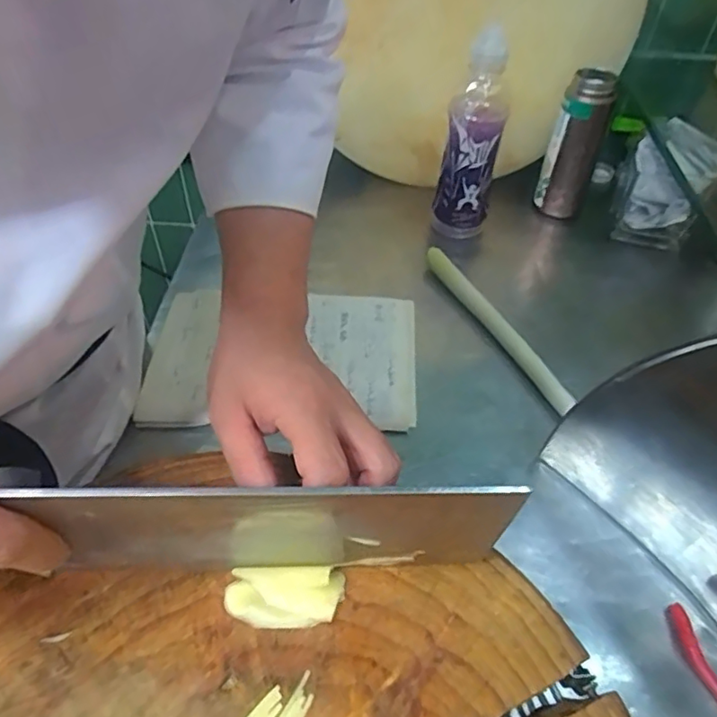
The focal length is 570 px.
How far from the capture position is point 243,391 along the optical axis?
306 mm

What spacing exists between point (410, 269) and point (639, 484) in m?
0.362

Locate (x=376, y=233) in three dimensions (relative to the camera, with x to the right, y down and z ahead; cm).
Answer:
(2.4, -16.3, 74.5)

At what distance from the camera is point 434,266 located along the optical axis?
664mm

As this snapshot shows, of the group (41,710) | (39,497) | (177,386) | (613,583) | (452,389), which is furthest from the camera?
(452,389)

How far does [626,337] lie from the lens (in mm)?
614

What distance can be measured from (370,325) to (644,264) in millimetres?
353

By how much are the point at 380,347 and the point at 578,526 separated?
240 mm

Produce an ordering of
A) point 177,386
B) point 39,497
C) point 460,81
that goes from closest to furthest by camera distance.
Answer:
point 39,497, point 177,386, point 460,81

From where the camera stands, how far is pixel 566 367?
654mm

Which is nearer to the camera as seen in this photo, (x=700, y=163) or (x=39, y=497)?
(x=39, y=497)

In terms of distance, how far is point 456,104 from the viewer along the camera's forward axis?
0.626 meters

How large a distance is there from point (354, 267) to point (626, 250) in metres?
0.336

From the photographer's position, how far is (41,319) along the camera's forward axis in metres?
0.268

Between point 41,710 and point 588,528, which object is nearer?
point 41,710

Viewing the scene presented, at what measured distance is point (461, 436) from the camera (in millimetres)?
569

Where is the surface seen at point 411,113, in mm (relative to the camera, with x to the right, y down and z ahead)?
(67, -305, 713)

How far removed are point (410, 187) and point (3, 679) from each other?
674 millimetres

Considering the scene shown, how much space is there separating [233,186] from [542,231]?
1.692 feet

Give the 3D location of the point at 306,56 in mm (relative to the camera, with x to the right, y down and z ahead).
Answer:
(-33, -192, 364)

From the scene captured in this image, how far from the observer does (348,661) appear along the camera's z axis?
287 millimetres

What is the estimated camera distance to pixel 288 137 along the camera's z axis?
36.2 cm
